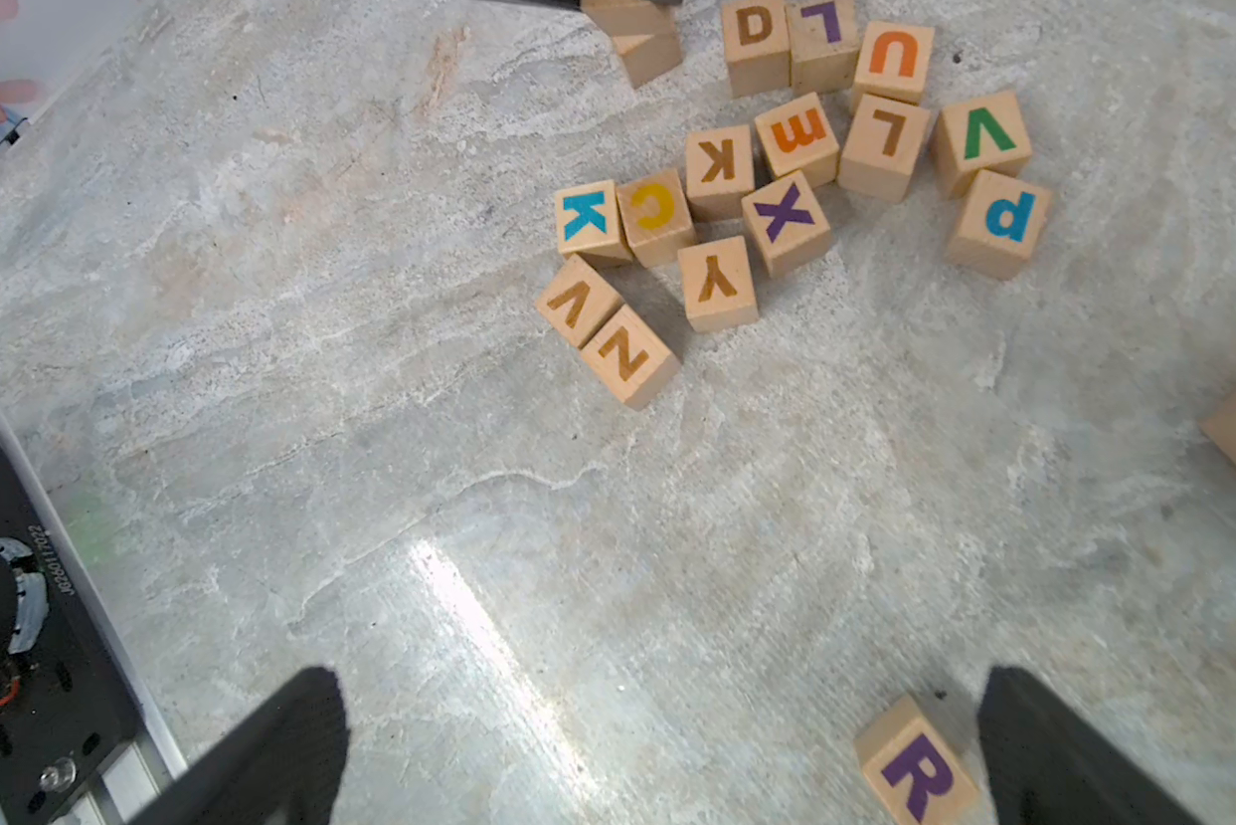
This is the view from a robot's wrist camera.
Placing a thin print of this photo face up on a lightbox and looking down, which side would the light-wood letter block at (891, 124) appear on: right or left?
right
Is the light-wood letter block at (891, 124)'s pixel x-coordinate greater than half the image width?
yes
